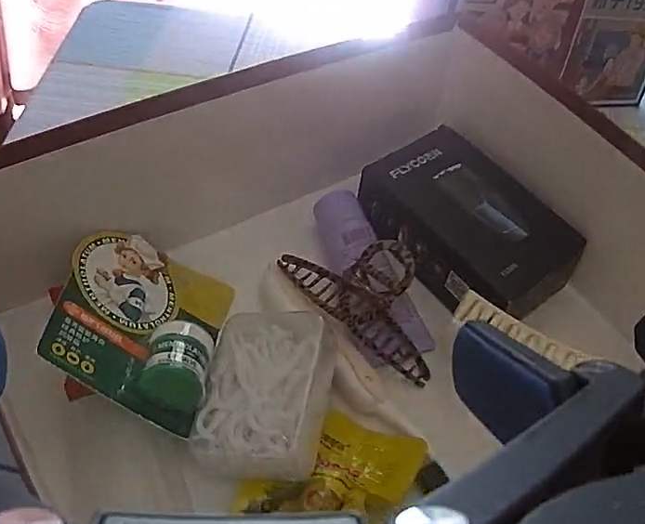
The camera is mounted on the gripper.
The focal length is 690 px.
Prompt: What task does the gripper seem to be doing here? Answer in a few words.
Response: Reaching into a drawer of small items

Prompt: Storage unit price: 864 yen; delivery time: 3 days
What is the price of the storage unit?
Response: The storage unit costs 864 yen.

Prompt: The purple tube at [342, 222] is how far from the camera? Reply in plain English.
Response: Roughly 411mm.

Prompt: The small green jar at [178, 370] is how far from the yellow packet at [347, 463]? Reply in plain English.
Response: About 96mm.

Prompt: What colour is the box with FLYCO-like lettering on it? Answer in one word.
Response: Black

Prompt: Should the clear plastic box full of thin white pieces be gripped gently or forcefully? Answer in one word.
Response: Gently

